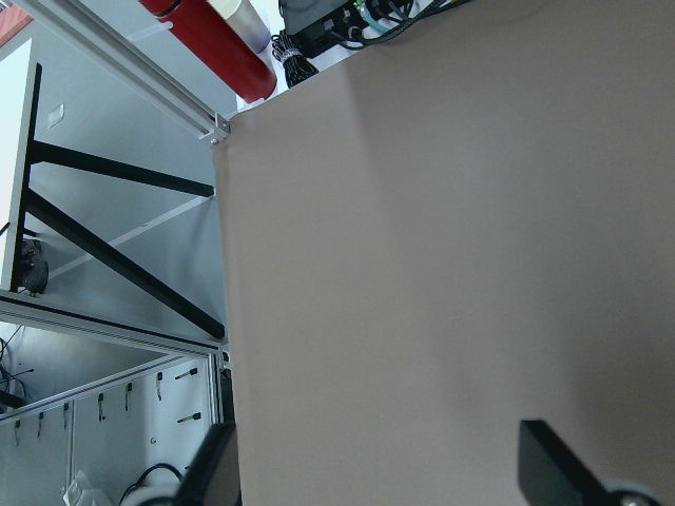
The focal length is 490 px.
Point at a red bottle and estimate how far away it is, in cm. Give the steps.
Location: (200, 26)
Edges: (197, 55), (227, 24)
Size in the image = √((227 − 197)² + (55 − 24)²) = 43 px
Real size ≈ 5.8 cm
Depth = focal length × real size ÷ size in the image = 490 × 5.8 ÷ 43 = 66.1 cm
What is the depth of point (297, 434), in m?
0.486
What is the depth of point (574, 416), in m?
0.381
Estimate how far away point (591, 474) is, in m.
0.108
